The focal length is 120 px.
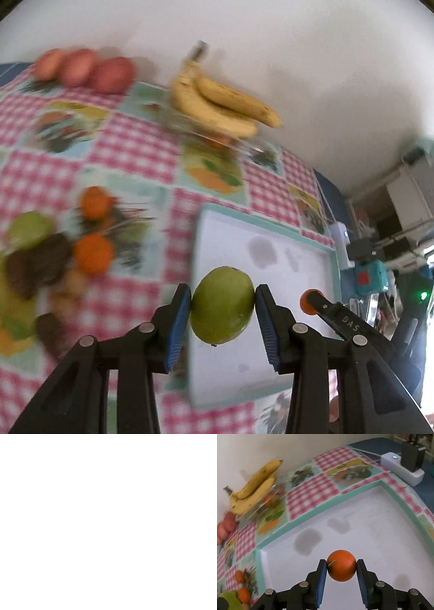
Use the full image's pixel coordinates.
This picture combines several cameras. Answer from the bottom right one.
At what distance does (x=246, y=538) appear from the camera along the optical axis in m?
0.30

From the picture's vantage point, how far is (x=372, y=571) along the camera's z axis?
0.482 feet

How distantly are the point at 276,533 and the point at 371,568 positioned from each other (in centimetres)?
18.1

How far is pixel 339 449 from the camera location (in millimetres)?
360

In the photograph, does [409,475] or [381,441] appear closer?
[409,475]

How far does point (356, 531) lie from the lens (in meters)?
0.19

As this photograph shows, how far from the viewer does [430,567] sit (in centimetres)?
11.1

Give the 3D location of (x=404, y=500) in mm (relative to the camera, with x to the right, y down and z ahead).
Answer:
(152, -47, 185)

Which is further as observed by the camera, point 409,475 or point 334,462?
point 334,462

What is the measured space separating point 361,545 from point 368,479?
5.89 inches

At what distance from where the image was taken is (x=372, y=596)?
6.2 centimetres

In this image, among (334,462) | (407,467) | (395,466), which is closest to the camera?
(407,467)

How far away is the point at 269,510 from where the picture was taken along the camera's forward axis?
12.18 inches

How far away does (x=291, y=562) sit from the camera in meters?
0.20

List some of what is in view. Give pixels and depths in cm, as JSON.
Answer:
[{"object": "orange", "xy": [342, 566], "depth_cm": 10.6}, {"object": "white charger box", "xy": [401, 467], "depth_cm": 20.1}]

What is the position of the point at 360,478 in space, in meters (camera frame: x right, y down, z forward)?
(0.076, -0.102, 0.240)

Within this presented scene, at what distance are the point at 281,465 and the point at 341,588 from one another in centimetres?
42.3

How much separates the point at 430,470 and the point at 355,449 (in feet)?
0.83
